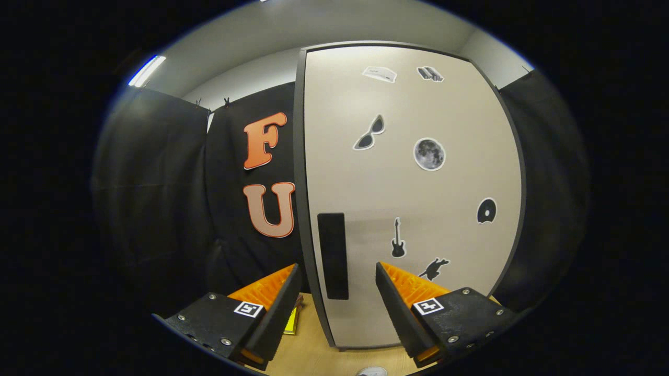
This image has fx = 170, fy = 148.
In camera coordinates, the shoe cabinet at x=418, y=198 has a depth of 204 millimeters.
From where the picture was taken, the point at x=430, y=196 is about 201 millimeters away.
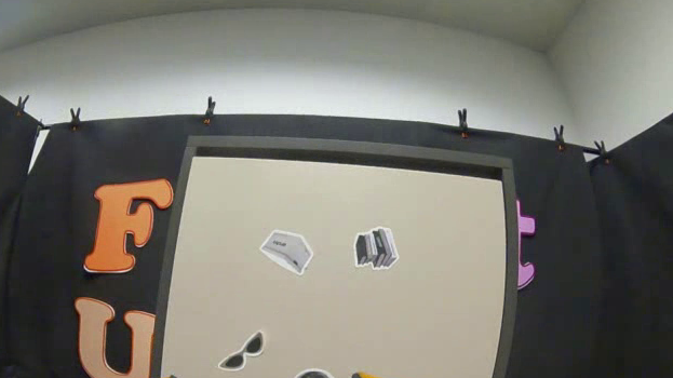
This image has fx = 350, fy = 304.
In camera coordinates, the point at x=214, y=49 has a depth of 1274 millimeters.
From where the picture was taken, the point at x=158, y=54 is about 1252 millimeters away.
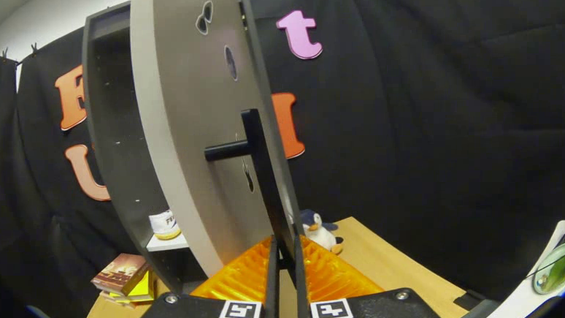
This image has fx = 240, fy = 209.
In camera coordinates, the wooden table at x=398, y=272 has a depth of 507 millimeters.
From where the picture was taken, the pale shelf at x=168, y=243 is about 469 millimeters away.
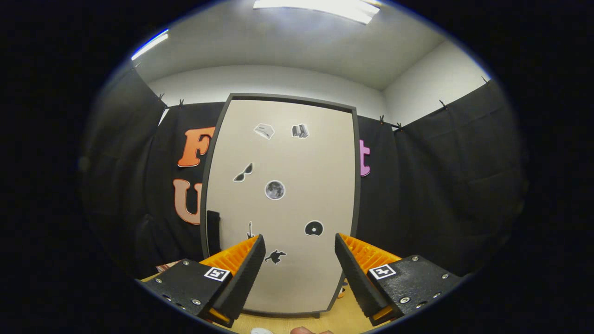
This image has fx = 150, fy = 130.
In camera coordinates, the black handle at x=213, y=231 has a depth of 285 millimeters.
From where the picture was taken, the point at x=241, y=162 is about 337 millimeters away.
